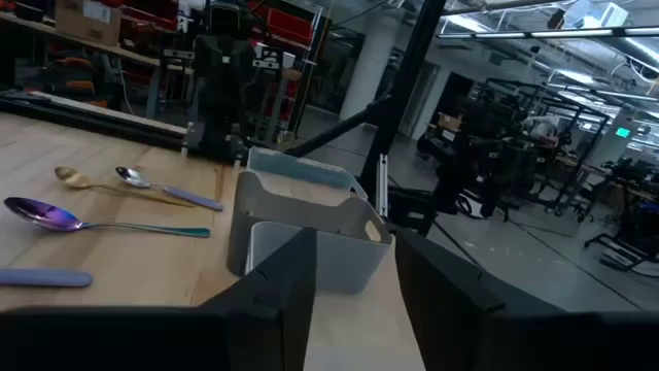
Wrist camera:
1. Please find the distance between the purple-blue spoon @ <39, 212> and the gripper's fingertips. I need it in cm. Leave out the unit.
40.0
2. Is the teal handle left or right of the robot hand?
left
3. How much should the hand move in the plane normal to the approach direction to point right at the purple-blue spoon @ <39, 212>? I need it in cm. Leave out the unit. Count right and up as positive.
-32.1, -8.8
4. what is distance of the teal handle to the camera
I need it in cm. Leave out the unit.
44.1
